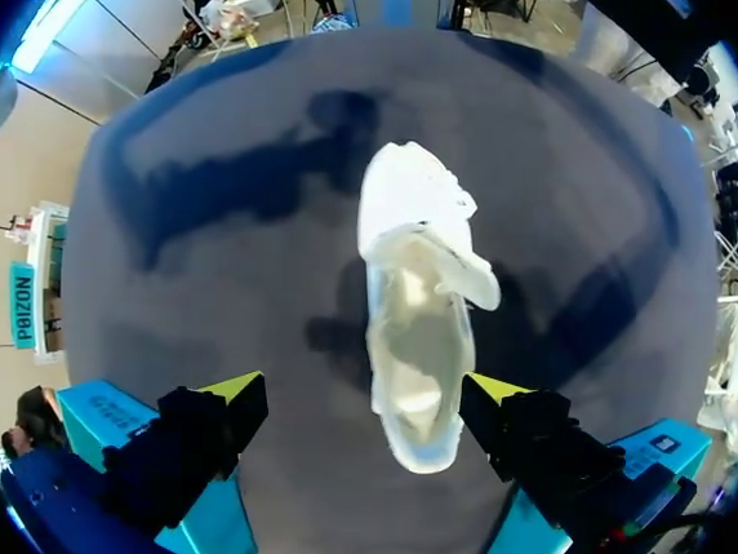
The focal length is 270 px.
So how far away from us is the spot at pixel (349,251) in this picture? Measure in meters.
0.289 m
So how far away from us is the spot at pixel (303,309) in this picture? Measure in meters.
0.291 m
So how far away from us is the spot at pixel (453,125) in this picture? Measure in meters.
0.283 m
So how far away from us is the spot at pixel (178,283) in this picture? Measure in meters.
0.313 m
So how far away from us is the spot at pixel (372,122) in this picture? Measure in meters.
0.293 m
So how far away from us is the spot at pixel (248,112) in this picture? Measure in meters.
0.314 m
